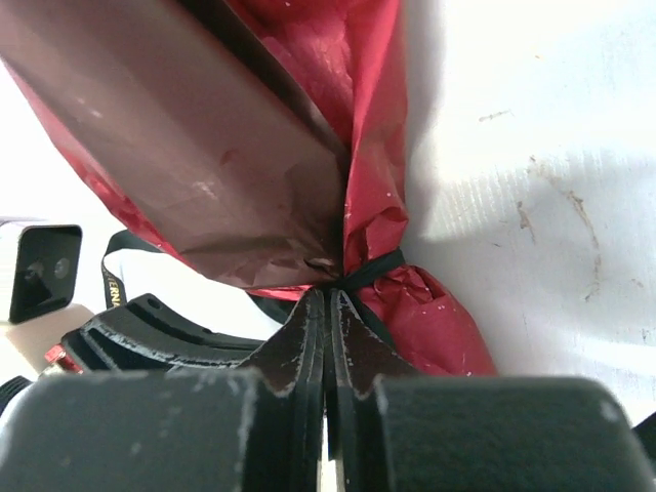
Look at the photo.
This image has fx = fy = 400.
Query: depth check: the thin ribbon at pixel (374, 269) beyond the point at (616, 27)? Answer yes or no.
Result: Yes
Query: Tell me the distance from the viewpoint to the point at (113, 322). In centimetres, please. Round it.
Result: Somewhere near 17 centimetres.
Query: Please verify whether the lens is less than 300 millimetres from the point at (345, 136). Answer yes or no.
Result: Yes
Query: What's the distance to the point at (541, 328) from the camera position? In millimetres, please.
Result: Somewhere near 134 millimetres.
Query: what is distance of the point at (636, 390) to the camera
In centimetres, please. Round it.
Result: 12 centimetres or so.
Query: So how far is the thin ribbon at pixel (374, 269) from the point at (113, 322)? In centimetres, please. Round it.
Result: Looks like 11 centimetres.
